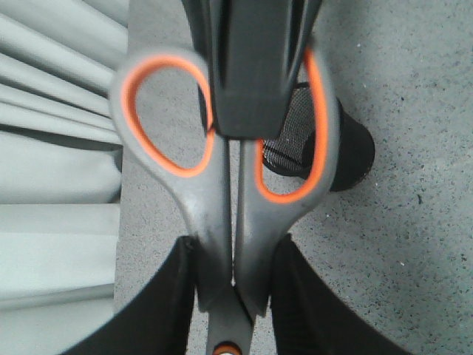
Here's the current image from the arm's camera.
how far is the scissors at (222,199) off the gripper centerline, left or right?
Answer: Left 0.004 m
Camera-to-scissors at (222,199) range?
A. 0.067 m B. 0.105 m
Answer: B
